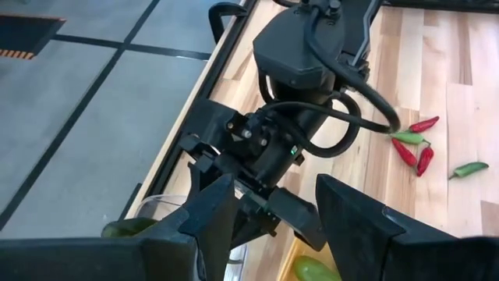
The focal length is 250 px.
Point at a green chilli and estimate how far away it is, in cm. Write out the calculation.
Location: (465, 170)
Opposite edges: (450, 176), (483, 163)
Size in the image = √((483 − 450)² + (176 − 163)²) = 35 px
Actual size ≈ 5.2 cm
Depth = focal length × actual size / size in the image = 250 × 5.2 / 35 = 37.1 cm
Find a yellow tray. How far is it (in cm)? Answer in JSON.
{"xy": [300, 250], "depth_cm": 34.7}
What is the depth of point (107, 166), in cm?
150.9
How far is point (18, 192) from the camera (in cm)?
151.2
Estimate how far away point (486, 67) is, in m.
0.489
